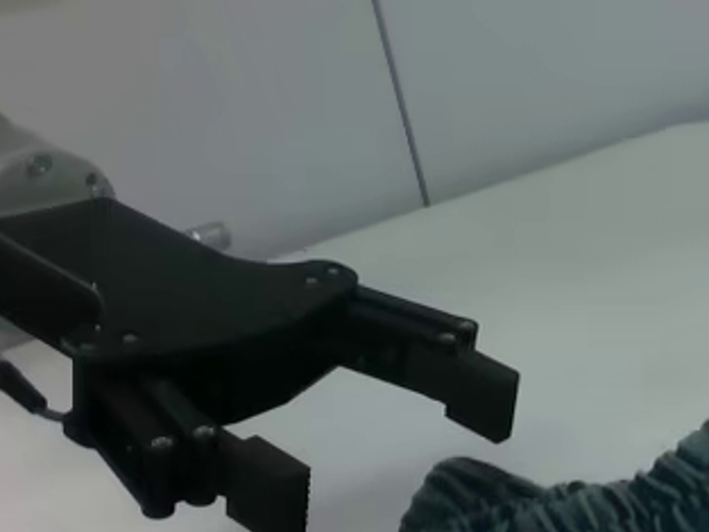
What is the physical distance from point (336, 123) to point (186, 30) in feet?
0.348

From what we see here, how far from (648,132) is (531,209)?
0.138m

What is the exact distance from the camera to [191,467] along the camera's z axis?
0.326 m

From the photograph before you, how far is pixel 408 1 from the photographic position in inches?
32.67

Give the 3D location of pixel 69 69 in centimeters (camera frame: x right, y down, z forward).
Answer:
(-16.1, -11.2, 79.4)

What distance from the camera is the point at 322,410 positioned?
0.633 meters

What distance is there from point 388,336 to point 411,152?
0.489m

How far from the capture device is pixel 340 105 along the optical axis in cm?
84.1

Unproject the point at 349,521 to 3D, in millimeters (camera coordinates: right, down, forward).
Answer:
(-2, 99, 536)

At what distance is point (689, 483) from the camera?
41.1 cm

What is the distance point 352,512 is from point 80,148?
1.155 ft

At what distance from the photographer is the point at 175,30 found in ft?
2.630

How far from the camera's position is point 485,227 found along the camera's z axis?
0.800 meters

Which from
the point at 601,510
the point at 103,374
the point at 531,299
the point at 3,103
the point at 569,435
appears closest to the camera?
the point at 103,374

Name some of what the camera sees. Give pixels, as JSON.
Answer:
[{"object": "gathered waistband", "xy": [630, 487]}]

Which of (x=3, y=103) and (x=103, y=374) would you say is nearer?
(x=103, y=374)

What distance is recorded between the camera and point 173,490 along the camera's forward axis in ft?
1.073

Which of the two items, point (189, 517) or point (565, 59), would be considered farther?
point (565, 59)
